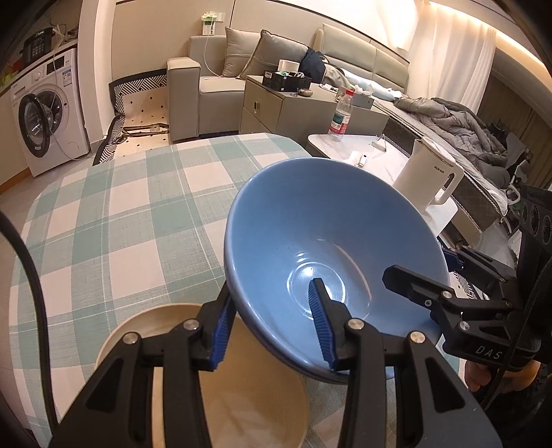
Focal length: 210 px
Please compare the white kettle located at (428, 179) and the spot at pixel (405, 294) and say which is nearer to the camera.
the spot at pixel (405, 294)
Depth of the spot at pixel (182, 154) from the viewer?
15.6 in
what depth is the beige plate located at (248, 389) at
6.3 in
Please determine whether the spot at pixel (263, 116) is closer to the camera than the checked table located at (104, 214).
no
